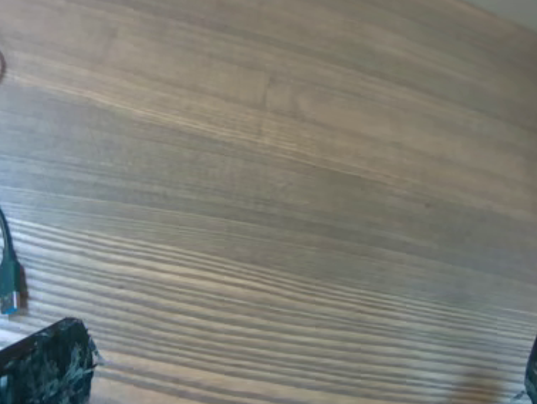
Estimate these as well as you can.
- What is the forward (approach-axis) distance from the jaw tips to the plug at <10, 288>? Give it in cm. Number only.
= 19
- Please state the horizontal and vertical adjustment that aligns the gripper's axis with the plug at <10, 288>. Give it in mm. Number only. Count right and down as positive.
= [-219, 138]
